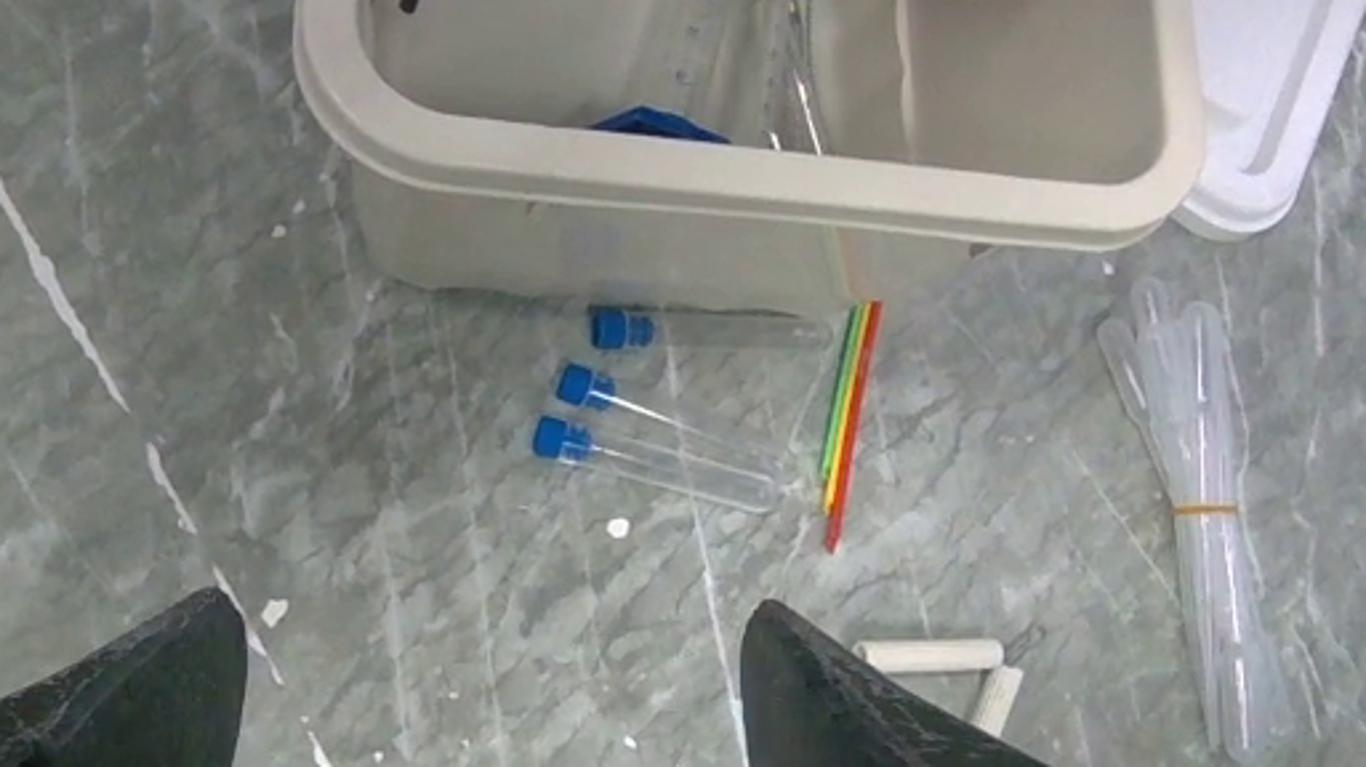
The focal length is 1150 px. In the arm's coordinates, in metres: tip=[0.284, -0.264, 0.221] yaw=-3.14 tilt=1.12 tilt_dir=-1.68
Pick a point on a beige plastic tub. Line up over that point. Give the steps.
Beige plastic tub: pixel (1007, 73)
Spot straight below the gripper: (363, 684)
Error right in the picture ≈ 0.172 m
Error up in the picture ≈ 0.176 m
Picture right, in the arm's axes = (cos(yaw), sin(yaw)) = (cos(-3.14), sin(-3.14)) = (-1.000, -0.002)
Picture up, in the arm's axes = (-sin(yaw), cos(yaw)) = (0.002, -1.000)
Move = error right * picture right + error up * picture up = 0.172 * (-1.000, -0.002) + 0.176 * (0.002, -1.000) = (-0.172, -0.176) m
Target = tip + move = (0.284, -0.264) + (-0.172, -0.176) = (0.112, -0.440) m
Distance to move = sqrt((-0.172)^2 + (-0.176)^2) = 0.246 m
Lined up before moving (within 0.02 m)? 0.246 >= 0.02, so no
